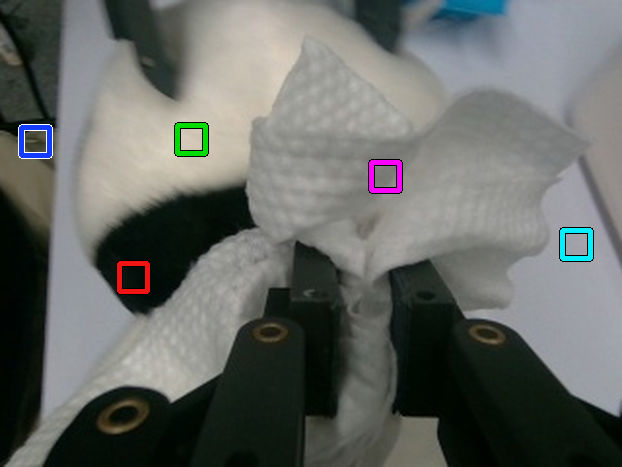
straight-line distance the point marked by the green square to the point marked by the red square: 5.0 centimetres.
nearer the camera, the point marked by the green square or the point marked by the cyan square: The point marked by the green square.
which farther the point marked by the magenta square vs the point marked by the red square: The point marked by the red square.
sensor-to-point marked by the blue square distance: 38.3 centimetres.
